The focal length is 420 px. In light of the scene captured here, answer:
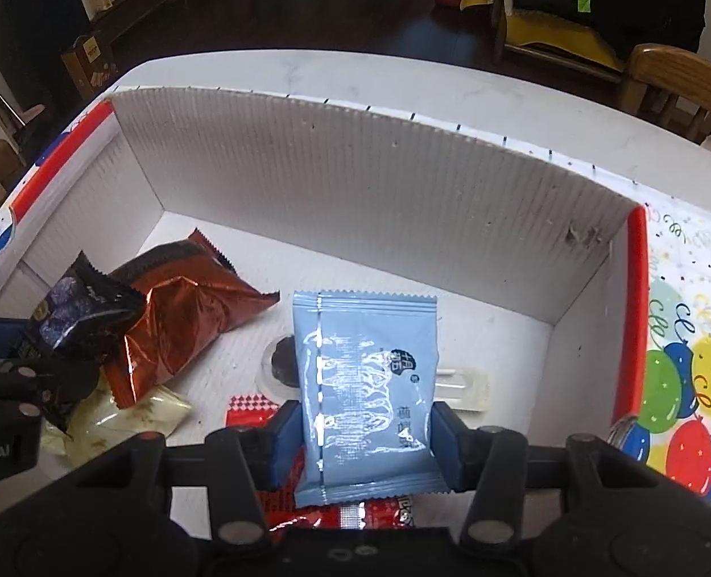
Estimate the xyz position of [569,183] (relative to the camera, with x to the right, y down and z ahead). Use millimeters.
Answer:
(84, -42, 149)

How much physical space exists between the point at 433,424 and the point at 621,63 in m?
1.868

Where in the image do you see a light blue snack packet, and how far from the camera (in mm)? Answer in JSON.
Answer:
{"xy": [368, 380], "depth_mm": 147}

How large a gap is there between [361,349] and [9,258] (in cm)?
18.5

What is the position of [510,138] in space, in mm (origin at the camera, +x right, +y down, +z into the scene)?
(124, -122, 311)

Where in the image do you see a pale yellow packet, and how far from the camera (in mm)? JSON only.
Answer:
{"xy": [120, 416], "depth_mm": 175}

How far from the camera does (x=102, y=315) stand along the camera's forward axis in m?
0.158

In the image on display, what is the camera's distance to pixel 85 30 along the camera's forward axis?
1570 millimetres

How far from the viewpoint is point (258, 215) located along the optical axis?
0.249m

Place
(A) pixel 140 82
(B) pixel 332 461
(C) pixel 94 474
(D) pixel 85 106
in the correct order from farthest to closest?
(D) pixel 85 106
(A) pixel 140 82
(B) pixel 332 461
(C) pixel 94 474

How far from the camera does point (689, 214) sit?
266 mm

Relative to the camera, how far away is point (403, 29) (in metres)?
1.830

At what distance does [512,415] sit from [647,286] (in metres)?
0.110

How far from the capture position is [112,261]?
0.248m

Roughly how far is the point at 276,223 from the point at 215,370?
3.69 inches

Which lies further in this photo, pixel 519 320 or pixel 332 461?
pixel 519 320

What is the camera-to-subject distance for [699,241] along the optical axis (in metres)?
0.254

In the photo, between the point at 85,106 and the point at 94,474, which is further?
the point at 85,106

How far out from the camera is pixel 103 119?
0.200 metres
